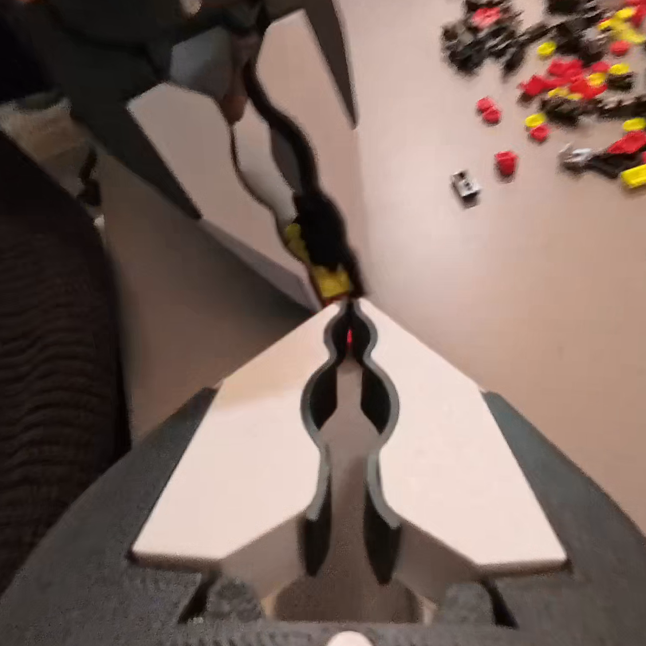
Prompt: Depth to the point at (153,317), please. (Unit: millimetres)
Response: 229

Prompt: Between the point at (0,401) and the point at (153,317), how far is it, in millimetres?
Response: 70

Prompt: Give the depth of the point at (345,252) relative to the camera. (Unit: millimetres)
Response: 186

Prompt: From the camera's viewpoint, is the point at (535,359) closer in than the point at (559,605)? (Y/N)
Response: N

Prompt: Any idea how far the point at (28,139) is from the point at (345,252), in millimetres?
Response: 1789

Prompt: Estimate the camera's range to the point at (170,106). (Unit: millimetres)
Response: 155

